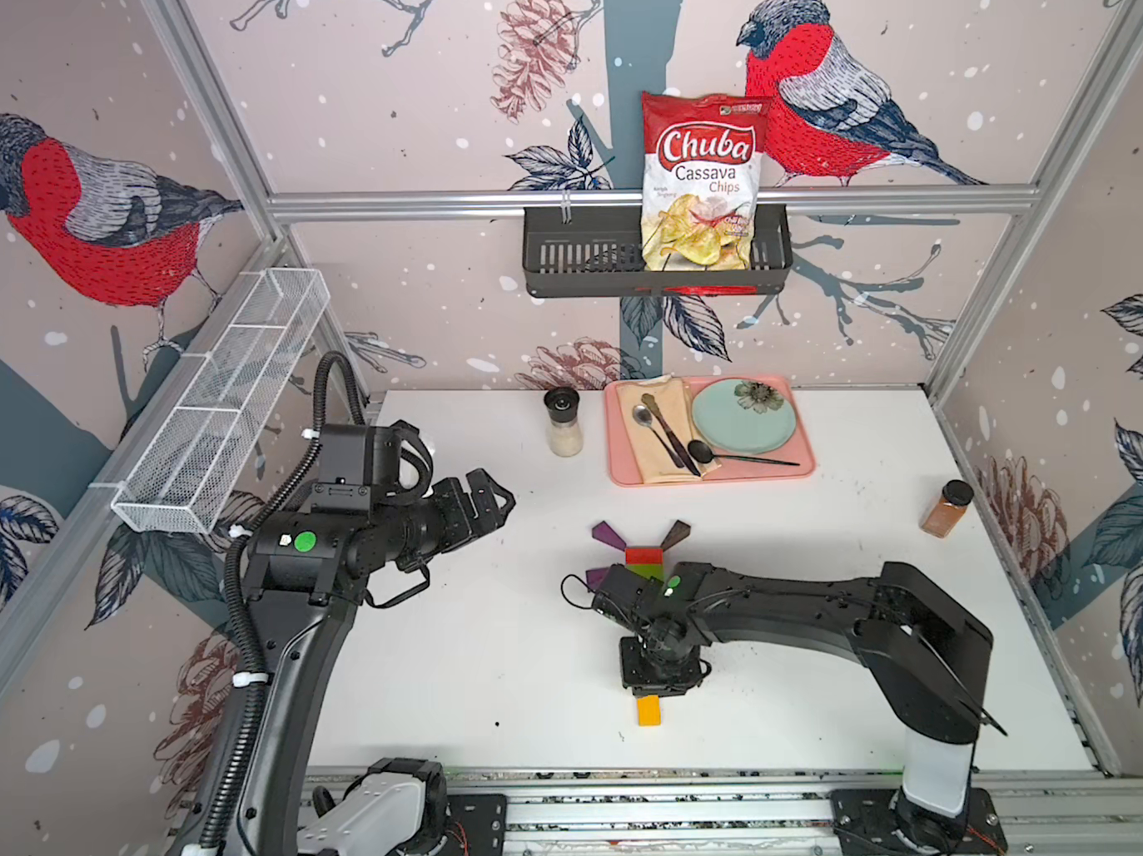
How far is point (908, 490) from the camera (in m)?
1.080
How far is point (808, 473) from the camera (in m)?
1.087
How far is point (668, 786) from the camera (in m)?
0.810
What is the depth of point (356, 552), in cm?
45.2
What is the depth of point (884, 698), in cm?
49.9
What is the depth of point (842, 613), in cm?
51.5
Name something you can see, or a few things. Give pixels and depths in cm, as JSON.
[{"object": "brown triangle block", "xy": [680, 530], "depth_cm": 99.3}, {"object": "iridescent butter knife", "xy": [690, 464], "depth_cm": 110.3}, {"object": "brown spice bottle black cap", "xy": [941, 520], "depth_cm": 97.6}, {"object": "mint green flower plate", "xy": [726, 415], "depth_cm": 116.6}, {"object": "glass salt grinder black cap", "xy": [566, 440], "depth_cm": 109.1}, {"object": "black long spoon", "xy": [699, 450], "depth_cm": 110.8}]
